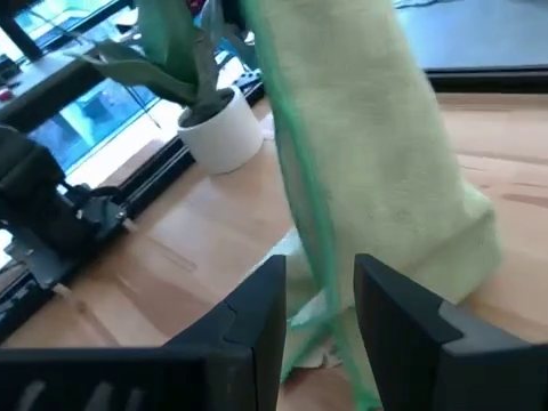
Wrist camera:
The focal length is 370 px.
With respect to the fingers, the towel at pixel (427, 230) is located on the right.
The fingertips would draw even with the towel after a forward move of 3 inches.
